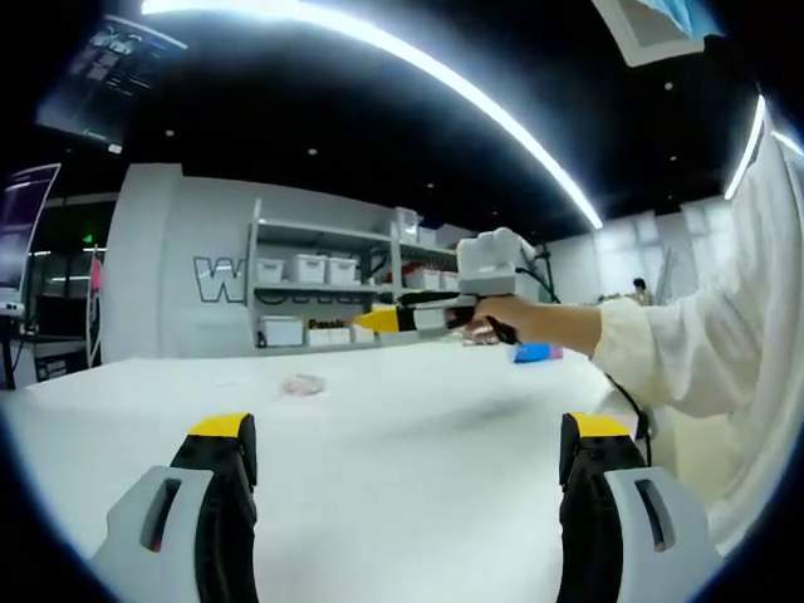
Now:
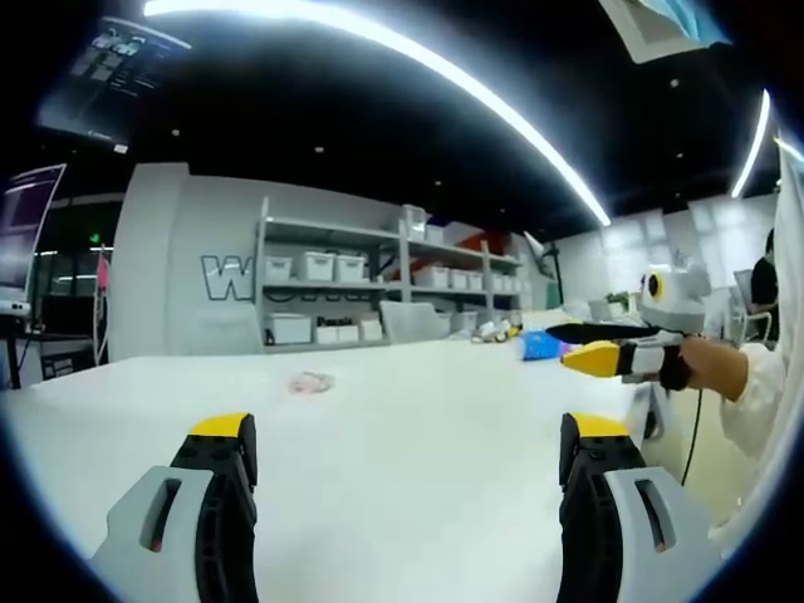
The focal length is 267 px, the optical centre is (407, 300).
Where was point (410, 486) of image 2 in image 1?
[406, 486]
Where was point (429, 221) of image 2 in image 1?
[420, 224]
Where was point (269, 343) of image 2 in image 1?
[261, 345]
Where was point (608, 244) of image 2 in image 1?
[600, 246]
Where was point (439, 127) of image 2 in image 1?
[431, 130]
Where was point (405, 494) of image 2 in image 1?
[401, 493]
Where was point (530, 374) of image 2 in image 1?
[523, 376]
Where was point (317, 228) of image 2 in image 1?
[309, 230]
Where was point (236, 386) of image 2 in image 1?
[230, 388]
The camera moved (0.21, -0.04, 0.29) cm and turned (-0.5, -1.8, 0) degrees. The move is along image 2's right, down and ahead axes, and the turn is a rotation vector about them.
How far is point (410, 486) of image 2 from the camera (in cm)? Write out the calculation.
Same point in image 1: (406, 486)
Lens distortion: too large to triangulate
Depth ~ 15.3 cm
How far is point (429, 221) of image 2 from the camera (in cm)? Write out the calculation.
Same point in image 1: (420, 224)
Lens distortion: small
Corrected for the turn = (420, 224) rotated by (0.5, 1.8, 0) degrees = (428, 221)
Disparity in x = 428 - 429 = -1 px, too small to triangulate
Depth ~ 417.2 cm
